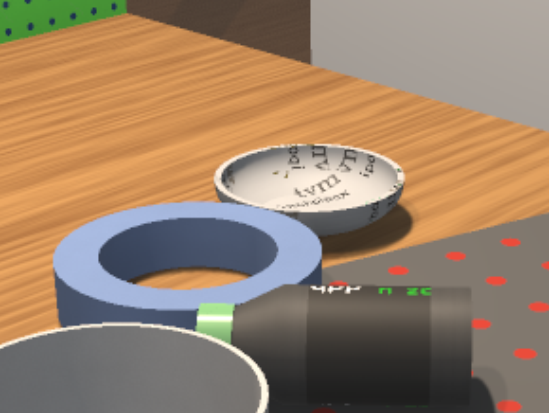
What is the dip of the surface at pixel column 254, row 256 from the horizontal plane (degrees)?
approx. 90 deg
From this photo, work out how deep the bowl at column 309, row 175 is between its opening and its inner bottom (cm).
approx. 1.9 cm
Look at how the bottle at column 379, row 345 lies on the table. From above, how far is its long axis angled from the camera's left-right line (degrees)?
approx. 5 deg
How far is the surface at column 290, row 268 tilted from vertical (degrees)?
approx. 90 deg
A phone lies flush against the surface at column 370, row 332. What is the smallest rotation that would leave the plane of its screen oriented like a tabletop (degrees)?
approx. 50 deg
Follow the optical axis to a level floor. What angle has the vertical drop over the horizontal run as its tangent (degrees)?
approx. 22 deg
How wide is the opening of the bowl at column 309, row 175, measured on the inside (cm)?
approx. 8.5 cm
